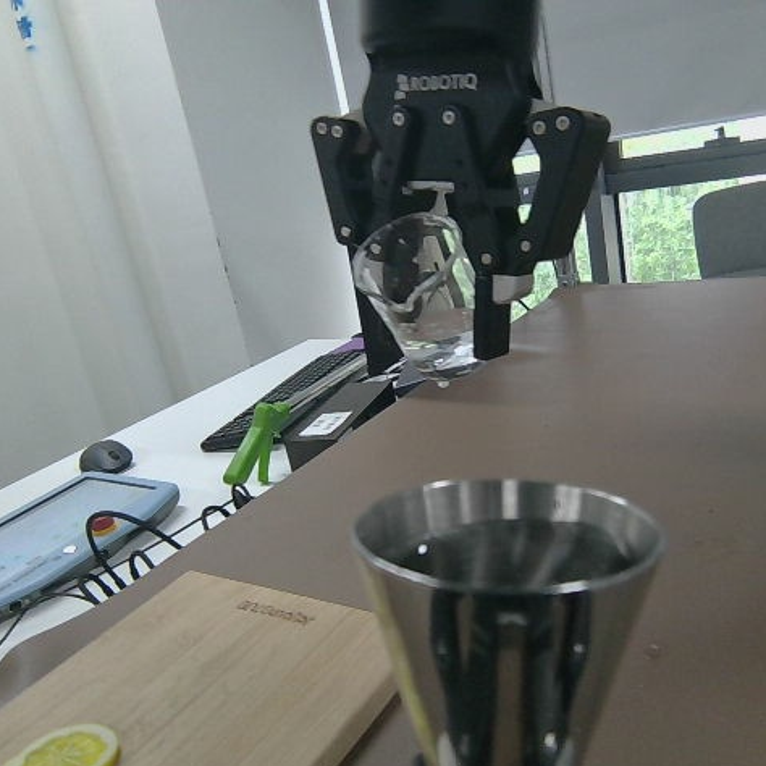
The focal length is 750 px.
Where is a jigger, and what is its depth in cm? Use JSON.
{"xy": [545, 553], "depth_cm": 12.9}
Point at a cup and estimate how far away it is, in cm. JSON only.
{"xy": [412, 270], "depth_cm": 36.3}
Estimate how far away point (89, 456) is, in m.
1.227
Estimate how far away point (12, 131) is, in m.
2.414
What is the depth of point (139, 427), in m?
1.408
